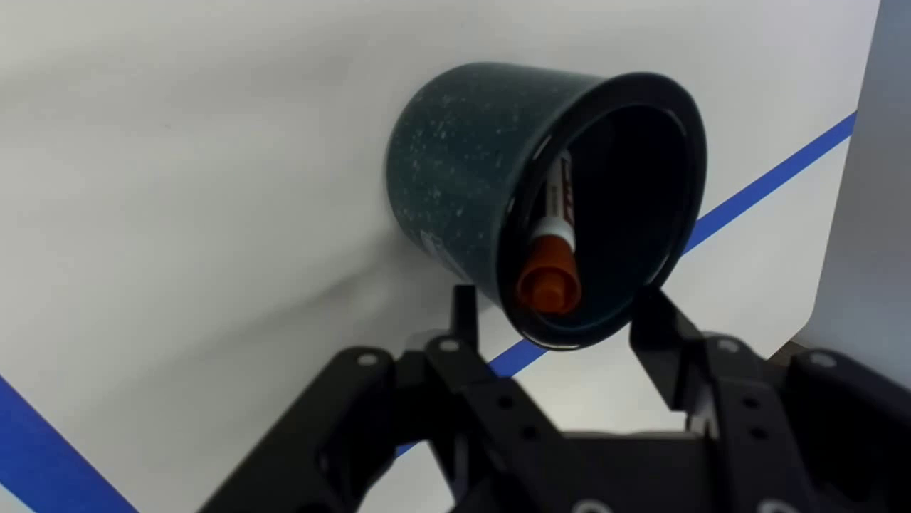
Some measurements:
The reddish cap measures 1.8 cm across.
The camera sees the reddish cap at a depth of 15.9 cm.
